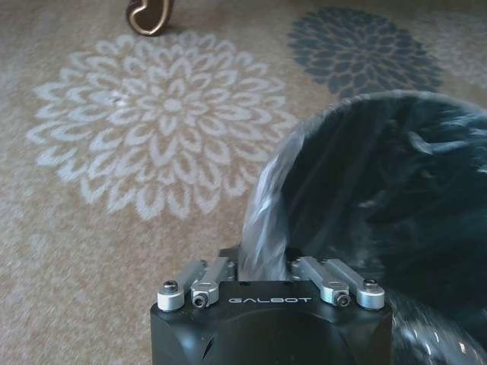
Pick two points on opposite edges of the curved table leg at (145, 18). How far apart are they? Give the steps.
Physical size ≈ 8.3 cm
Opposite edges: (127, 18), (169, 18)
Size in pixels = 169 - 127 = 42 px
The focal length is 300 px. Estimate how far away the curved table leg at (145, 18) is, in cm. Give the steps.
Depth = focal length * physical size / size in pixels = 300 * 8.3 / 42 = 59.3 cm
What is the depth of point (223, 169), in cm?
48.5
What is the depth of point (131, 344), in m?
0.347
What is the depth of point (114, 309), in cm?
36.2
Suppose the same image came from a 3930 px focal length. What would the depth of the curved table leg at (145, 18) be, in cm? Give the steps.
Depth = focal length * physical size / size in pixels = 3930 * 8.3 / 42 = 776.6 cm
